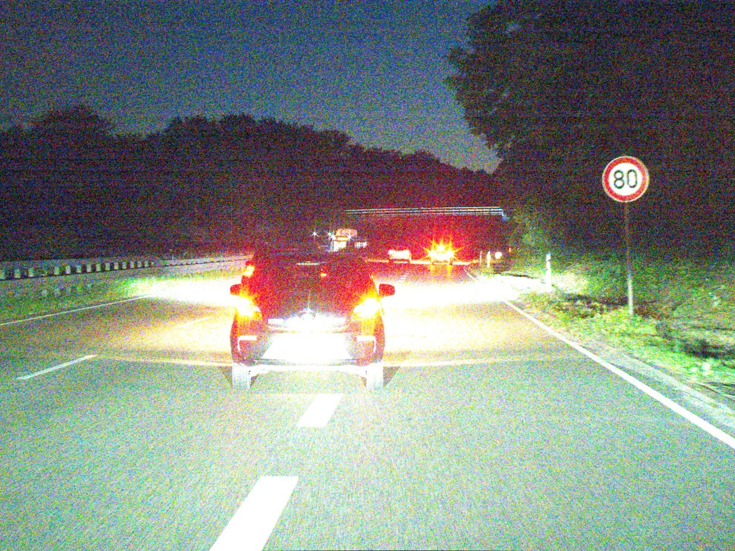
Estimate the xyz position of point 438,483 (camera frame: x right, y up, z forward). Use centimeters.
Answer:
(46, -135, 1031)

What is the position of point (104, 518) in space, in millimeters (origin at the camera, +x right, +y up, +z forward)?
(-1501, -1376, 9004)

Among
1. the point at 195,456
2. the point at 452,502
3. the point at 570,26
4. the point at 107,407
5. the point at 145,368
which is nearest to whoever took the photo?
the point at 452,502

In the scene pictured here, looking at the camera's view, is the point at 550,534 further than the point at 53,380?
No

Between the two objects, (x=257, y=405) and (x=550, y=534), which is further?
(x=257, y=405)

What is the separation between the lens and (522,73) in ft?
146

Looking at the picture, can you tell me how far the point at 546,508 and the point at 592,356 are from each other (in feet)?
44.3

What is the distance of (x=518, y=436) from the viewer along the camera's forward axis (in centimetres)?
1285

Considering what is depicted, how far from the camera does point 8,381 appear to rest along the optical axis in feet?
58.5

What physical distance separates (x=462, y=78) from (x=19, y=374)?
30.1 m

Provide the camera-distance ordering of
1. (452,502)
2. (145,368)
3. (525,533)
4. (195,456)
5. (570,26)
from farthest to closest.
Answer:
(570,26)
(145,368)
(195,456)
(452,502)
(525,533)

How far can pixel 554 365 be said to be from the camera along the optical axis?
812 inches

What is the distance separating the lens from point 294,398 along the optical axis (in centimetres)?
1598

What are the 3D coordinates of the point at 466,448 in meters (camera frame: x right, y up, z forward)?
(0.76, -1.32, 12.14)

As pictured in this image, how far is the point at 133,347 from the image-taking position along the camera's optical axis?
2425 centimetres

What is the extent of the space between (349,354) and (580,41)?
2520 centimetres

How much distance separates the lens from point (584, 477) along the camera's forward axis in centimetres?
1059

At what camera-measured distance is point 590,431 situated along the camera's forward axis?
13284mm

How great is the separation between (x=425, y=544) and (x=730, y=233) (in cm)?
2660

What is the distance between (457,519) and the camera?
29.8ft

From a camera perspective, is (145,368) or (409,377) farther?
(145,368)

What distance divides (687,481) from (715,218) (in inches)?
970

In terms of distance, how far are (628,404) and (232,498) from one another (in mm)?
6923
